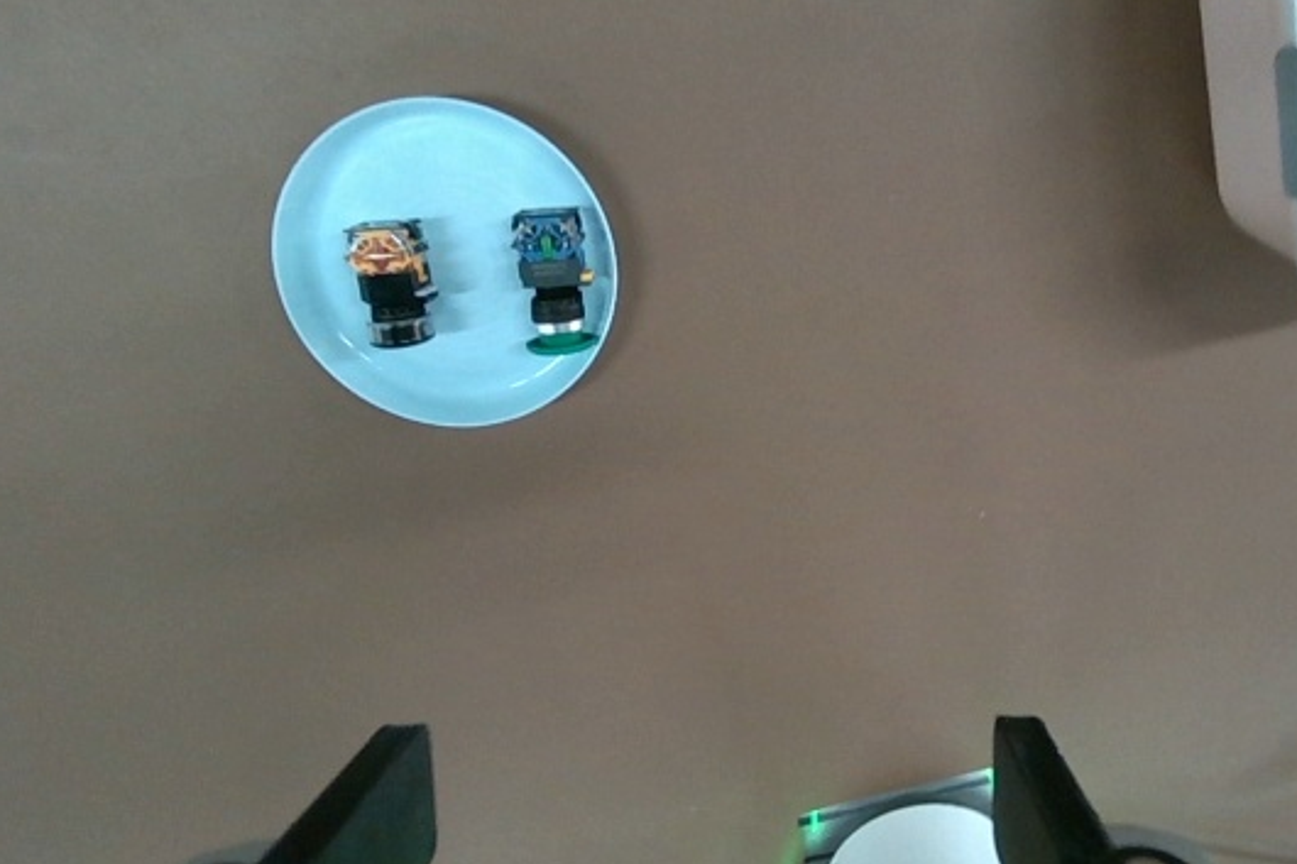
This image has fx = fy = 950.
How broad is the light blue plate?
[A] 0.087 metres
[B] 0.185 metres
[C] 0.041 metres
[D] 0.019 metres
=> [B]
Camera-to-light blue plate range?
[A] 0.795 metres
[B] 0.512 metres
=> [B]
